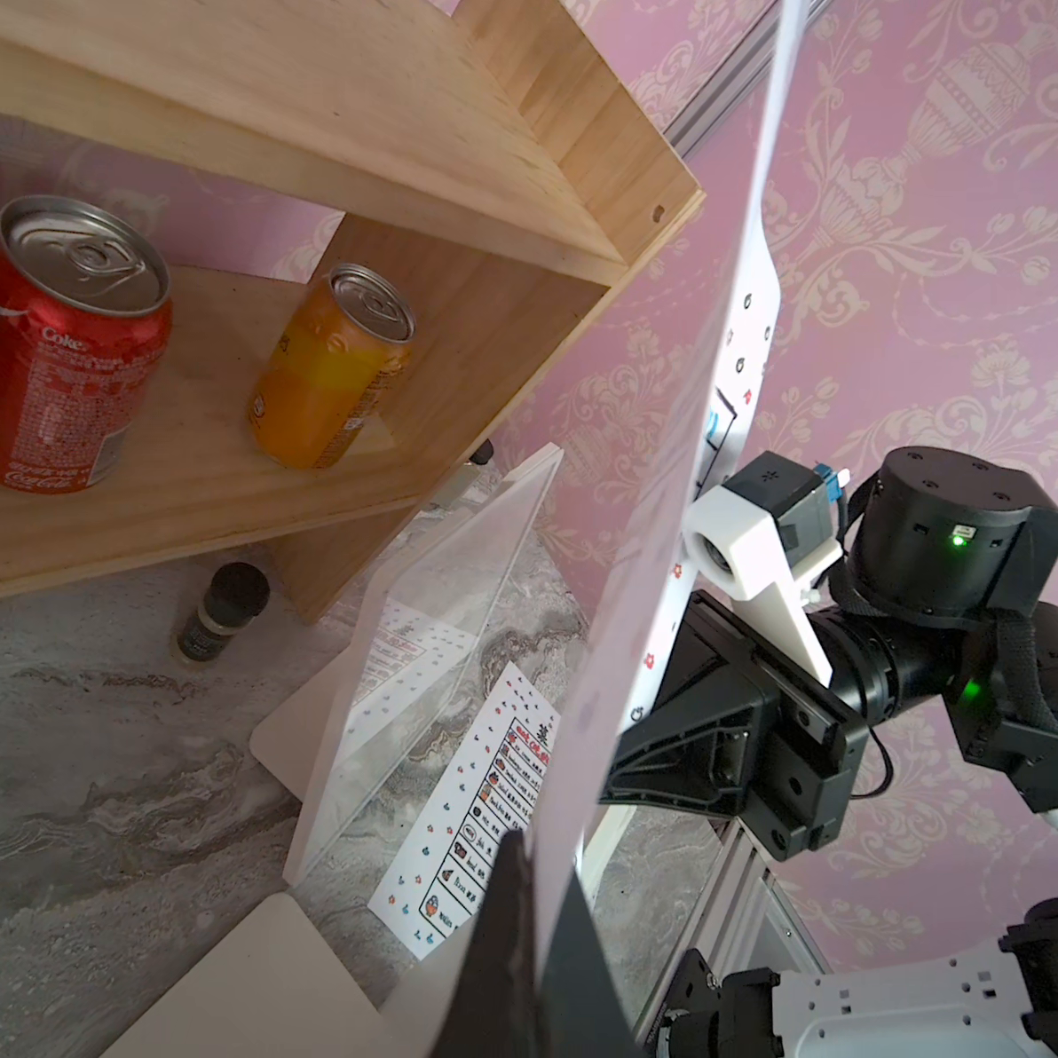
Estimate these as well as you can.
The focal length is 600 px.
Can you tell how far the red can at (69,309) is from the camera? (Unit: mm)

213mm.

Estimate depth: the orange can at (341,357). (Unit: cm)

32.2cm.

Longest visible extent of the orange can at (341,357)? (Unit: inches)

4.7in.

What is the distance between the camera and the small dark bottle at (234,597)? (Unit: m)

0.436m.

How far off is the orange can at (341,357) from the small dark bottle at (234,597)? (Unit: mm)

211mm.

